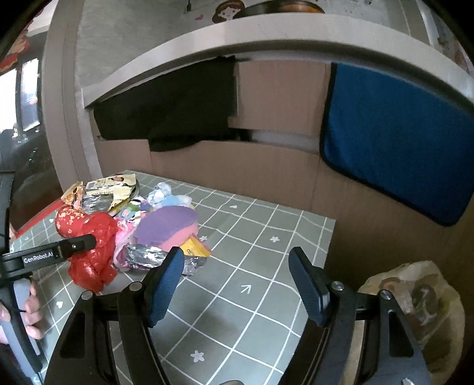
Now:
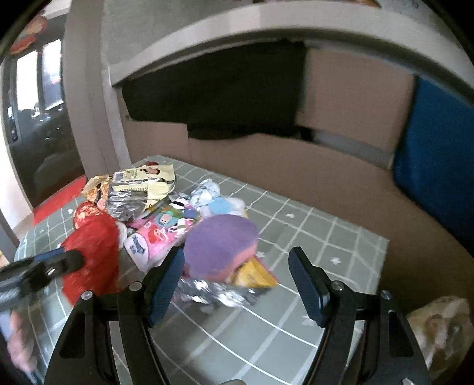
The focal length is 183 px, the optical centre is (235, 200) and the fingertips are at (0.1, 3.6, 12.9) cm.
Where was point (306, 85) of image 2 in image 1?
[239, 93]
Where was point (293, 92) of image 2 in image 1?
[230, 101]
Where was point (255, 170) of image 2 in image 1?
[204, 173]
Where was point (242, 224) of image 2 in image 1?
[184, 211]
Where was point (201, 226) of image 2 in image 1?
[151, 214]
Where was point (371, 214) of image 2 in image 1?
[308, 195]
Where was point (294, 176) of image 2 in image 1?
[237, 173]
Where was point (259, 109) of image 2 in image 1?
[202, 119]
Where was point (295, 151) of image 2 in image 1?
[236, 151]
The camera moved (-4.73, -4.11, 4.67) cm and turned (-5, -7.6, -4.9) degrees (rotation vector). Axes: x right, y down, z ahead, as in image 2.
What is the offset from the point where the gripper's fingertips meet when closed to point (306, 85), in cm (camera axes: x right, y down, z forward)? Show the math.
Same point in image 1: (239, 93)
Lens distortion: too large to triangulate
Estimated depth: about 21.6 cm
Right of the camera: about 10.4 cm
Down from the camera: about -17.0 cm
From the fingertips = (right, down, depth) - fingertips = (10.4, -17.0, 21.6) - (0.1, 3.6, 12.9) = (10.3, -20.6, 8.7) cm
Between the fingers? no
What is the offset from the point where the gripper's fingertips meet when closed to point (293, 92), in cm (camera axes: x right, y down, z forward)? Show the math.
Same point in image 1: (230, 101)
Lens distortion: too large to triangulate
Estimated depth: about 22.4 cm
Right of the camera: about 8.4 cm
Down from the camera: about -15.8 cm
From the fingertips = (right, down, depth) - fingertips = (8.4, -15.8, 22.4) - (0.1, 3.6, 12.9) = (8.3, -19.4, 9.5) cm
Between the fingers? no
